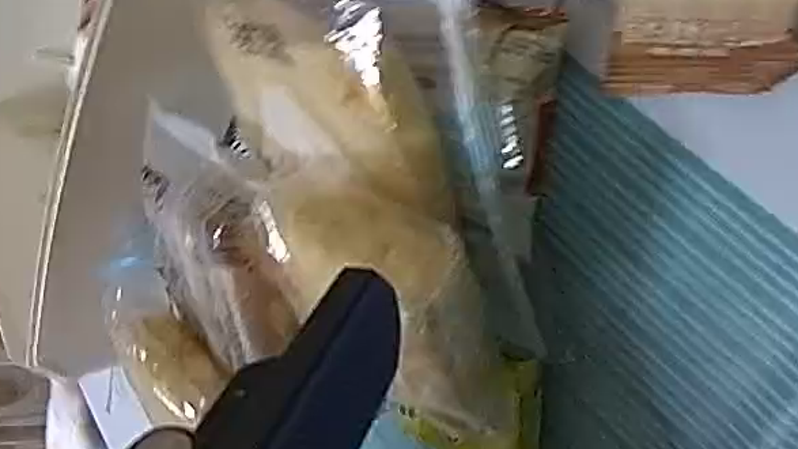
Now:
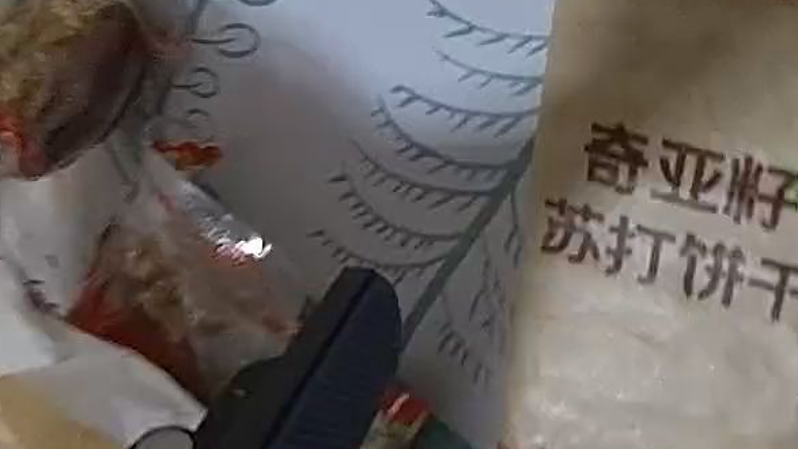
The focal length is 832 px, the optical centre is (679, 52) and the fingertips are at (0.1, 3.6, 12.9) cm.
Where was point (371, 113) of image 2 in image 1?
out of view
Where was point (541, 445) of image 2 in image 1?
[639, 15]
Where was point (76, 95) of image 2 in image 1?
out of view
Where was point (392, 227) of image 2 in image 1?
out of view
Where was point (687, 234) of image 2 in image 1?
out of view
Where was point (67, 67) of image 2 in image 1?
out of view
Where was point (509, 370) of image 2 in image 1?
out of view
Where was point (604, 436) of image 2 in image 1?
out of view
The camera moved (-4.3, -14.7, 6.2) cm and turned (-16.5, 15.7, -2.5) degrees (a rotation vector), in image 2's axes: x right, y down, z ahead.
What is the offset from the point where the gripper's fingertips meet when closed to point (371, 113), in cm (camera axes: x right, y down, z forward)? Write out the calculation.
Same point in image 1: out of view, so can't triangulate
Estimated depth ≈ 15.4 cm
Right of the camera ≈ -6.0 cm
Down from the camera ≈ 1.2 cm
Offset = (right, down, depth) - fingertips = (-6.0, 1.2, 15.4) - (0.1, 3.6, 12.9) = (-6.1, -2.4, 2.5) cm
Would closing now pinch that exact spot? no
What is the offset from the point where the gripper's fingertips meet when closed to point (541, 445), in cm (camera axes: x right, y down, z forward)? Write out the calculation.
Same point in image 1: (639, 15)
Lens distortion: large, but it mostly cancels out here
Corrected for the turn = (639, 15) rotated by (16.5, -15.7, 2.5) degrees = (398, -253)
Parallax in y = -253 - 445 = -698 px
Pixels from centre = -253 - 52 = -305 px
Depth = (focal length * move down - pixels from centre * move ahead) / parallax = (832 * (-14.7) - (-305) * 6.2) / (-698) = (-12230.4 - (-1891)) / (-698) = -10339.4 / (-698) = 14.8 cm
Right of the camera ≈ -2.7 cm
Down from the camera ≈ 7.7 cm
Offset = (right, down, depth) - fingertips = (-2.7, 7.7, 14.8) - (0.1, 3.6, 12.9) = (-2.8, 4.1, 1.9) cm
Would closing now pinch that exact spot? no
